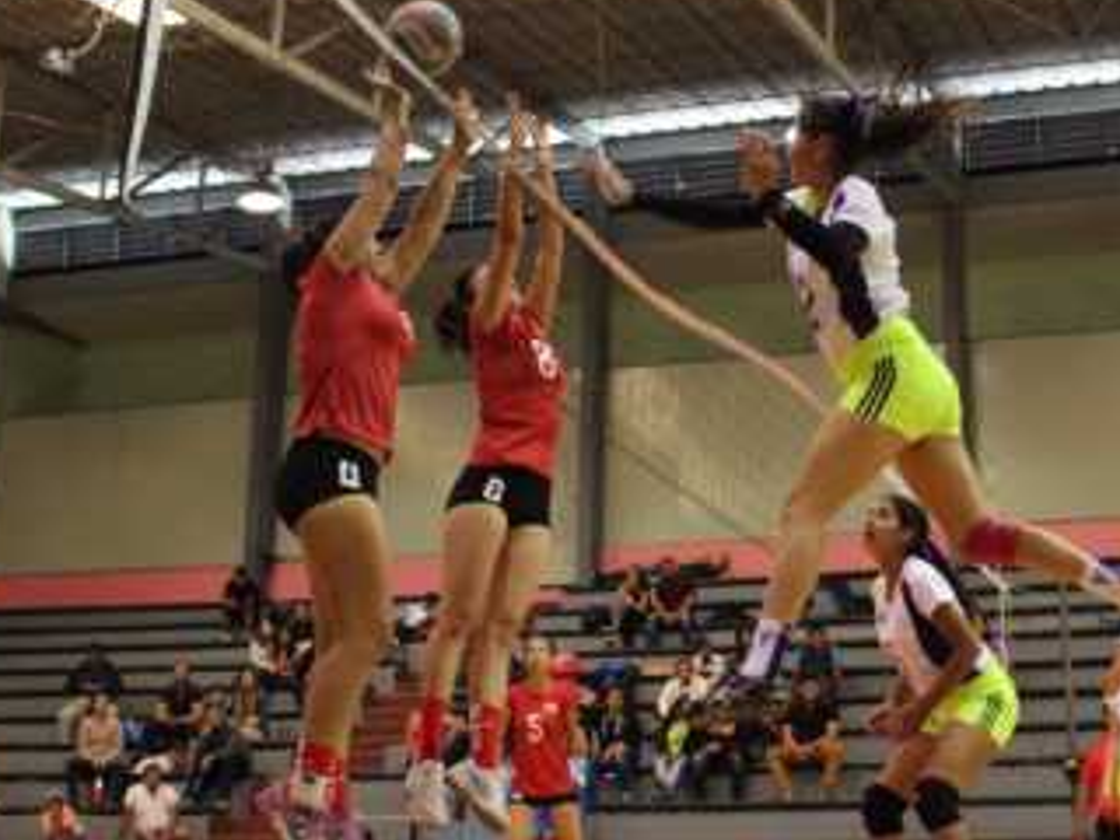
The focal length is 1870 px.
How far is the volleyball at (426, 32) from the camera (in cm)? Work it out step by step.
Edge pixels: (398, 4), (456, 65)
Real size ≈ 27.9 cm
Size in the image = √((456 − 398)² + (65 − 4)²) = 84 px
Distance from the camera = focal length × real size / size in the image = 1870 × 27.9 / 84 = 621.1 cm
